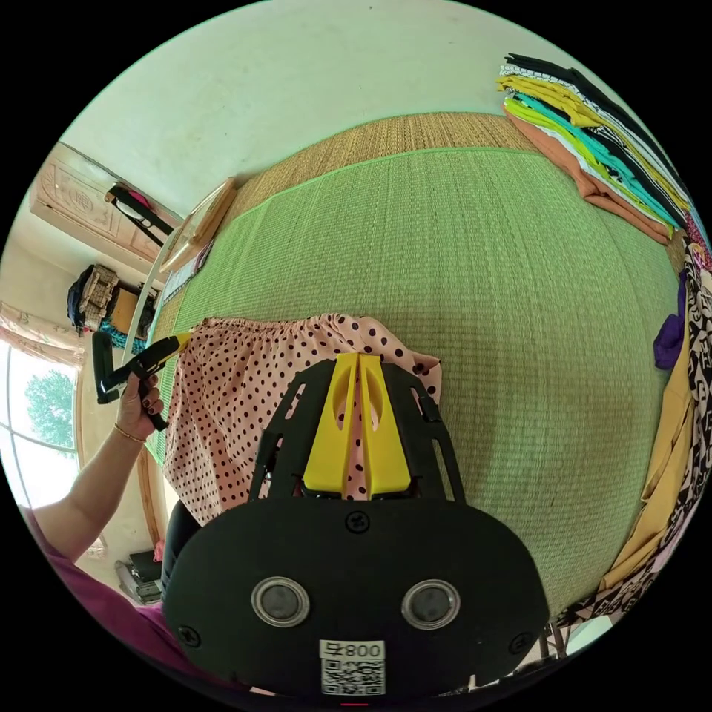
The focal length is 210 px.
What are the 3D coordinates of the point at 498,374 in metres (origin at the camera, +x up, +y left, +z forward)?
(-0.012, -0.134, 0.169)

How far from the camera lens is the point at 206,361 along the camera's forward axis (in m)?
0.313

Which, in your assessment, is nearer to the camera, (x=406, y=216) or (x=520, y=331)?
(x=520, y=331)

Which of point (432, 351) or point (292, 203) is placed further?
point (292, 203)

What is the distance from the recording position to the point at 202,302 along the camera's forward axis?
435 mm

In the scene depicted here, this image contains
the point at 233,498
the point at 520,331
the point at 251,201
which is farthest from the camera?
the point at 251,201

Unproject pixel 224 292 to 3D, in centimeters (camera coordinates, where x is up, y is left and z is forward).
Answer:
(15.4, 29.6, 39.2)

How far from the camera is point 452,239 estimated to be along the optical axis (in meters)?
0.216

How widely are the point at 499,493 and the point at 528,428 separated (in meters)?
0.066

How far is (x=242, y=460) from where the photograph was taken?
24.6cm

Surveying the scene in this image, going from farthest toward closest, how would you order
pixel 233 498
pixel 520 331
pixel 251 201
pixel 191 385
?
1. pixel 251 201
2. pixel 191 385
3. pixel 233 498
4. pixel 520 331

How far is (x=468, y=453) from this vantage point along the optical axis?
0.536ft

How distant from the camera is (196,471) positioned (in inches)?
11.29

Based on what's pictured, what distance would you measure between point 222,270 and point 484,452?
2.021ft

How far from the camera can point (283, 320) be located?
29.1 cm

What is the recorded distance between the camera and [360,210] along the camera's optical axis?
284 millimetres

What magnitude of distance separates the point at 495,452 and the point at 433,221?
11.22 inches

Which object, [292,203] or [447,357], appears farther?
[292,203]

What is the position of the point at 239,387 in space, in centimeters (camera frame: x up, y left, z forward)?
(-3.8, 17.5, 27.7)

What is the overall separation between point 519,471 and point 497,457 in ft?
0.092

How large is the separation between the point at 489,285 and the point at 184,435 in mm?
552

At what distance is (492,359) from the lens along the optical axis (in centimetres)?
17.4

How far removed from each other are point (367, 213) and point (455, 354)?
255 mm
